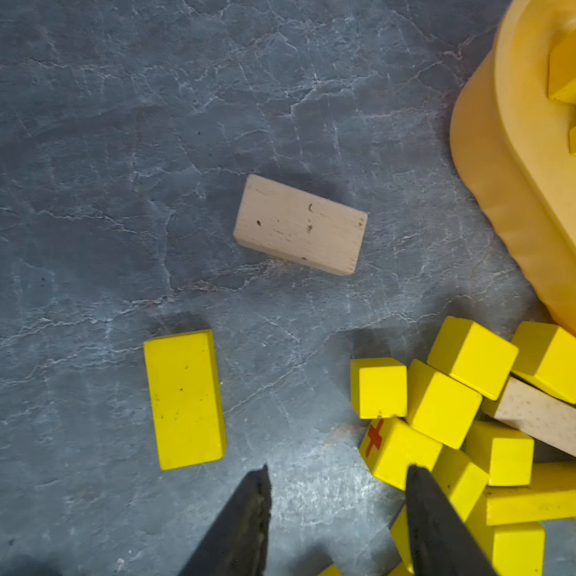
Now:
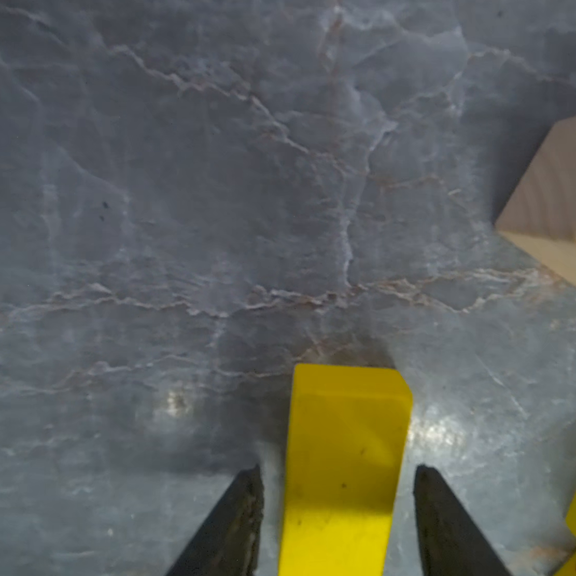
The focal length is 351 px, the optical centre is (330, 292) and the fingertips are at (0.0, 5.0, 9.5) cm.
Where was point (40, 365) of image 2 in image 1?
[18, 367]
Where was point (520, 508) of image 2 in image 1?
[319, 401]
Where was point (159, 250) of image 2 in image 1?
[71, 294]
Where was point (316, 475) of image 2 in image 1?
[164, 386]
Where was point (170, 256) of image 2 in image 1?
[78, 296]
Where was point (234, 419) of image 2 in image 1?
[126, 377]
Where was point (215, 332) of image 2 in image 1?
[107, 330]
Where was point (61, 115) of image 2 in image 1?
[19, 244]
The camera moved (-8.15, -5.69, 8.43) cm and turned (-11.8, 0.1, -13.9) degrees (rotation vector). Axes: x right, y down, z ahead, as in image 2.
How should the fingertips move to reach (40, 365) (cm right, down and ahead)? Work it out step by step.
Match in image 1: (18, 367)
Lens distortion: small
With the camera's turn undone = (18, 367) rotated by (11.8, -0.1, 13.9) degrees = (17, 218)
Disparity in y = 218 - 365 = -147 px
Pixels from centre = 218 - 292 = -74 px
Depth = (focal length × move down - pixels from centre × move ahead) / disparity = (351 × (-5.69) - (-74) × 8.43) / (-147) = (-1997.19 - (-623.82)) / (-147) = -1373.37 / (-147) = 9.3 cm
Right of the camera ≈ -7.7 cm
Down from the camera ≈ 1.8 cm
Offset = (right, down, depth) - fingertips = (-7.7, 1.8, 9.3) - (0.0, 5.0, 9.5) = (-7.7, -3.2, -0.2) cm
Would closing now pinch that exact spot? no
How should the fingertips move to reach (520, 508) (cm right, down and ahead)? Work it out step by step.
Match in image 1: (319, 401)
Lens distortion: small
With the camera's turn undone = (319, 401) rotated by (11.8, -0.1, 13.9) degrees = (303, 321)
Disparity in x = 303 - 520 = -217 px
Pixels from centre = 303 - 330 = -27 px
Depth = (focal length × move right - pixels from centre × move ahead) / disparity = (351 × (-8.15) - (-27) × 8.43) / (-217) = (-2860.65 - (-227.61)) / (-217) = -2633.04 / (-217) = 12.1 cm
Right of the camera ≈ 6.6 cm
Down from the camera ≈ 7.0 cm
Offset = (right, down, depth) - fingertips = (6.6, 7.0, 12.1) - (0.0, 5.0, 9.5) = (6.6, 2.0, 2.6) cm
Would closing now pinch that exact spot? no
